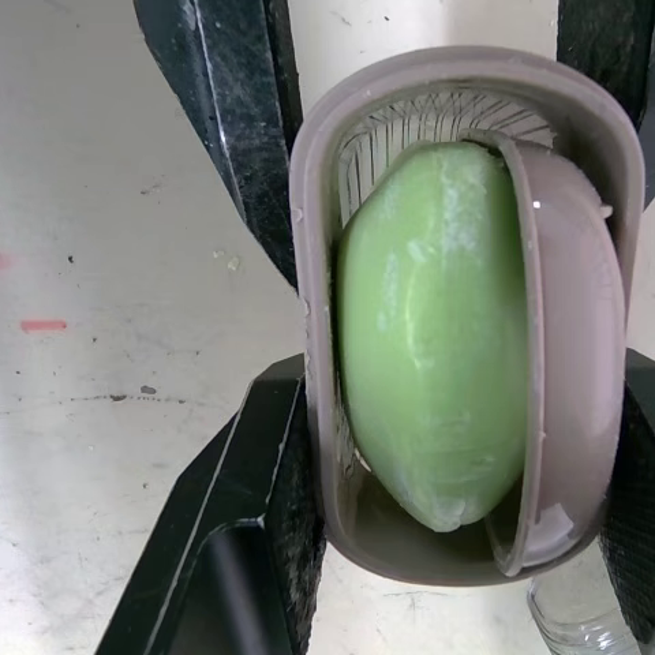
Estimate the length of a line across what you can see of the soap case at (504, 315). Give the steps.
Real span ≈ 3.6 cm
Edges: (306, 315), (625, 315)
Span in pixels = 625 − 306 = 319 px
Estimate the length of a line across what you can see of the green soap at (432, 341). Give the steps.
Real span ≈ 4.6 cm
Edges: (424, 145), (440, 531)
Span in pixels = √((440 − 424)² + (531 − 145)²) = 386 px
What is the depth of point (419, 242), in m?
0.058
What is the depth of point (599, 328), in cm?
5.7
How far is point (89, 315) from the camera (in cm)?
14.3
